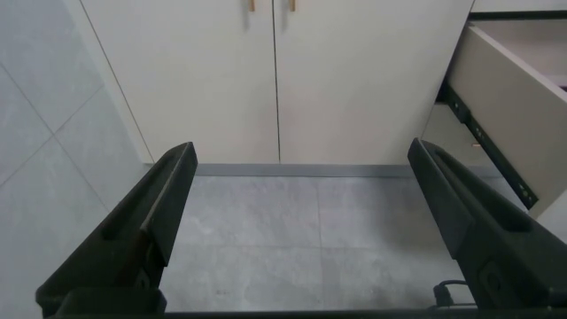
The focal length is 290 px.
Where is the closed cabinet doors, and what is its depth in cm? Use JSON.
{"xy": [265, 80], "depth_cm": 69.7}
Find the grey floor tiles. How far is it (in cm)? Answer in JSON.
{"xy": [265, 231], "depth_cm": 85.2}
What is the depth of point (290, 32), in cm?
61.4
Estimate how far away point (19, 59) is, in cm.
49.5
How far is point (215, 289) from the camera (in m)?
0.731
